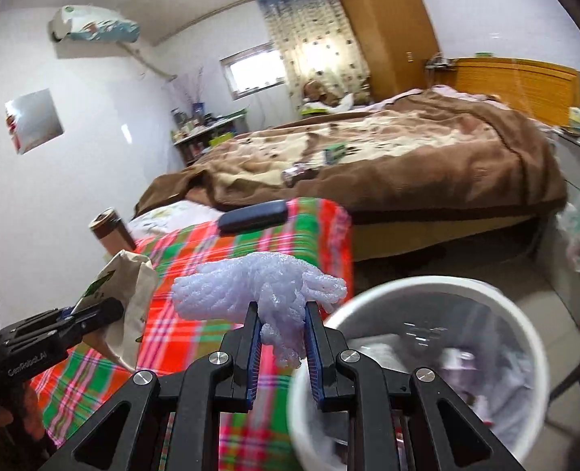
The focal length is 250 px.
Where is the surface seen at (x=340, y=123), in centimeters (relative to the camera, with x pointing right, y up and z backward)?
(32.9, 72.0, -145.8)

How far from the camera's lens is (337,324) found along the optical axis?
22.9 centimetres

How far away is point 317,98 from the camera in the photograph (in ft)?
7.418

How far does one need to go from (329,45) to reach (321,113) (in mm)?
827

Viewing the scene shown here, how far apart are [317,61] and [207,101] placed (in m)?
1.279

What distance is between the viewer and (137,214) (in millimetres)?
940

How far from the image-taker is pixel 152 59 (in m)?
1.903

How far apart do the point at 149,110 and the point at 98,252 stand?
1.498 meters

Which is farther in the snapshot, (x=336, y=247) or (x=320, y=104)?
(x=320, y=104)

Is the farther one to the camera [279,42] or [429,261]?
[279,42]

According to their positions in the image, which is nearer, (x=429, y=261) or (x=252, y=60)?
(x=429, y=261)

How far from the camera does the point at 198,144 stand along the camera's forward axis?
242.5cm

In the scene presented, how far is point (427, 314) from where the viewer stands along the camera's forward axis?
0.777 ft

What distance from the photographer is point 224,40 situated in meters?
2.041

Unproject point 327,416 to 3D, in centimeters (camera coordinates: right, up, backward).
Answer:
(4.1, -18.1, -20.0)

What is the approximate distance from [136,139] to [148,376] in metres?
2.259

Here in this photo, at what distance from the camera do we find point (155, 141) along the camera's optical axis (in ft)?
6.484

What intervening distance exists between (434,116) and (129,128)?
2198 mm

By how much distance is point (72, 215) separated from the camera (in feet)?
3.529

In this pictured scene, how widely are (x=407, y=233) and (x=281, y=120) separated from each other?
2.311 meters

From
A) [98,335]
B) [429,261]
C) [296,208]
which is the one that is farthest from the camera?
[429,261]

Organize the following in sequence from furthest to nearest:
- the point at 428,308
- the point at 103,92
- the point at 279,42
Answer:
the point at 279,42 → the point at 103,92 → the point at 428,308

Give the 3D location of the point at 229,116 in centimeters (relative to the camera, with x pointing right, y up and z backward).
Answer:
(-63.3, 129.7, -241.8)
